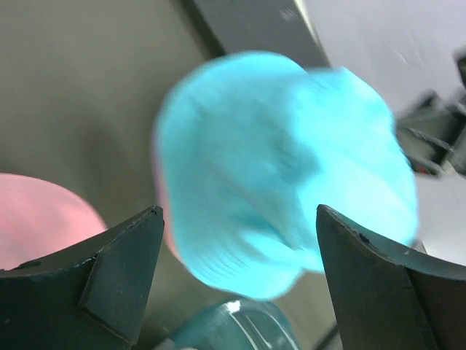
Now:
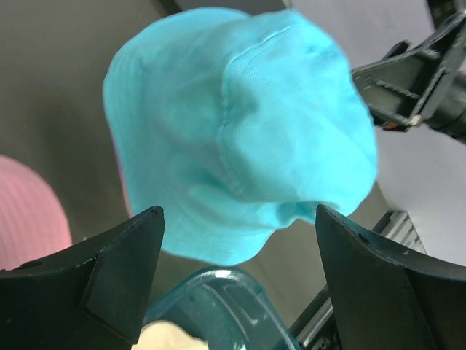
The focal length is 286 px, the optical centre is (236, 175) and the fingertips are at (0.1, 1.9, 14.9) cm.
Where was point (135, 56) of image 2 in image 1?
[192, 101]
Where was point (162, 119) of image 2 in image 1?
[219, 165]
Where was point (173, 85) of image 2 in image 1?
[233, 135]
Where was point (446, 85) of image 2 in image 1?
out of view
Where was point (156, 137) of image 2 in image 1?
[209, 180]
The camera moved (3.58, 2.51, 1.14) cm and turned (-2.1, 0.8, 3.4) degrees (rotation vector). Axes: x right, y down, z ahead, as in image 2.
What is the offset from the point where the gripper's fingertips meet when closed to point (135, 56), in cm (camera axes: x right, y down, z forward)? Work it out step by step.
Same point in image 1: (192, 101)
Lens distortion: small
Corrected for the turn = (192, 101) rotated by (2.1, -0.8, -3.4) degrees = (183, 92)
Parallax in x = 183 − 135 = 48 px
Pixels from centre = 183 − 236 = -53 px
Depth = (focal length × move right − pixels from centre × move ahead) / parallax = (286 × 3.58 − (-53) × 1.14) / 48 = (1023.88 − (-60.42)) / 48 = 1084.3 / 48 = 22.6 cm
Right of the camera ≈ -8.1 cm
Down from the camera ≈ -9.5 cm
From the fingertips = (right, down, depth) − fingertips = (-8.1, -9.5, 22.6) − (0.1, 1.9, 14.9) = (-8.2, -11.4, 7.7) cm
Between the fingers? no
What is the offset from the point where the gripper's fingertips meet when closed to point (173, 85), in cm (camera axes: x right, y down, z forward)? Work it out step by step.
Same point in image 1: (233, 135)
Lens distortion: small
Corrected for the turn = (233, 135) rotated by (2.1, -0.8, -3.4) degrees = (226, 125)
Parallax in x = 226 − 173 = 53 px
Pixels from centre = 226 − 236 = -10 px
Depth = (focal length × move right − pixels from centre × move ahead) / parallax = (286 × 3.58 − (-10) × 1.14) / 53 = (1023.88 − (-11.4)) / 53 = 1035.28 / 53 = 19.5 cm
Right of the camera = (x − centre x) × depth / focal length = (173 − 236) × 19.5 / 286 = -4.3 cm
Down from the camera = (y − centre y) × depth / focal length = (85 − 175) × 19.5 / 286 = -6.1 cm
From the fingertips = (right, down, depth) − fingertips = (-4.3, -6.1, 19.5) − (0.1, 1.9, 14.9) = (-4.4, -8.0, 4.6) cm
Between the fingers? no
